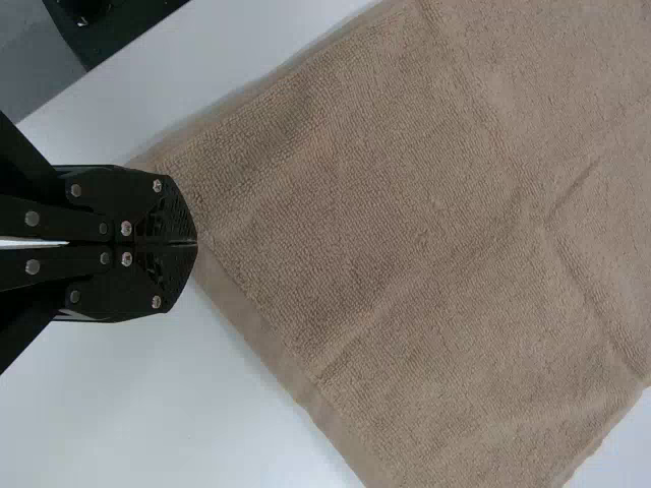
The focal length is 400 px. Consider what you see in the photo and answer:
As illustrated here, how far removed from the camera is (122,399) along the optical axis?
7.80 inches

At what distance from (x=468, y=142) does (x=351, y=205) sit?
0.088 meters

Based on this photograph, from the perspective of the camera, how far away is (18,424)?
18.7 centimetres

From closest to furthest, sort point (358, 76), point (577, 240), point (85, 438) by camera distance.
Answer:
point (85, 438), point (358, 76), point (577, 240)

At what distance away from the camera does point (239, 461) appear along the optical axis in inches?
8.31

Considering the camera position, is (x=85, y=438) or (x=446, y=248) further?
(x=446, y=248)

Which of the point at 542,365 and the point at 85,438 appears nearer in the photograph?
the point at 85,438

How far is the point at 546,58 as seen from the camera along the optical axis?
272 mm

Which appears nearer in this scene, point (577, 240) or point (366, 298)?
point (366, 298)

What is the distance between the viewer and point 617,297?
28.4 cm

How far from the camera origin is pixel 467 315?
24.9cm

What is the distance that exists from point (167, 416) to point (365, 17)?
249mm

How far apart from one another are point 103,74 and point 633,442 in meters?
0.415

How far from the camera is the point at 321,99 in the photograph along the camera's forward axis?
8.95 inches

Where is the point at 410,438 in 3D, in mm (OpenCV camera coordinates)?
(48, 118, 238)

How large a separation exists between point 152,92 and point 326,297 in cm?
14.1

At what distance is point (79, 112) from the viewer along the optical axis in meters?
0.193

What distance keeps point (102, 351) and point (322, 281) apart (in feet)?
0.383

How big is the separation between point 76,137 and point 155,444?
0.518 ft

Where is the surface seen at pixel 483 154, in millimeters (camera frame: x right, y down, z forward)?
(98, -56, 255)

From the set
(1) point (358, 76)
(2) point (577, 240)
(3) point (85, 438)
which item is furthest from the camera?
(2) point (577, 240)

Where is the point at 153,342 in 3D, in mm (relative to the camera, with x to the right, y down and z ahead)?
(-89, 51, 201)

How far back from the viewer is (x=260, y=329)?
21.7 cm
